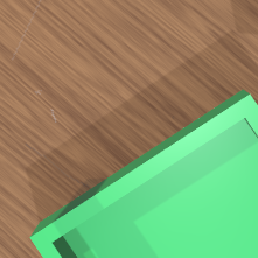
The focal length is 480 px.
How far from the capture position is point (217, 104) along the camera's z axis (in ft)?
0.681

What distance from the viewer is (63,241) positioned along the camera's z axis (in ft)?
0.717

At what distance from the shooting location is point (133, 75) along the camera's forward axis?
20.7 centimetres

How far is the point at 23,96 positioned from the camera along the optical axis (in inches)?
8.37
